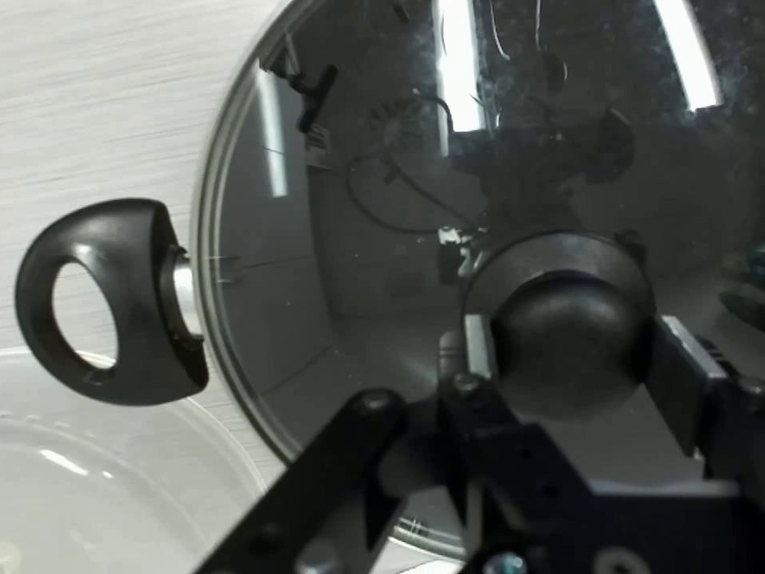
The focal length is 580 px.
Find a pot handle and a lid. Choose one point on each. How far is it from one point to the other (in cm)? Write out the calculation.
Pot handle: at (114, 237), depth ≈ 20.8 cm
Lid: at (692, 128), depth ≈ 20.2 cm
Difference across the image ≈ 20.6 cm
Depth difference = 20.8 - 20.2 = 0.6 cm
Total distance = √(difference across the image² + depth difference²) = √(20.6² + 0.6²) = 20.6 cm
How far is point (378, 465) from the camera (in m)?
0.104
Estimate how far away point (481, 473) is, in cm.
9.6
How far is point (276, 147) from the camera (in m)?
0.207
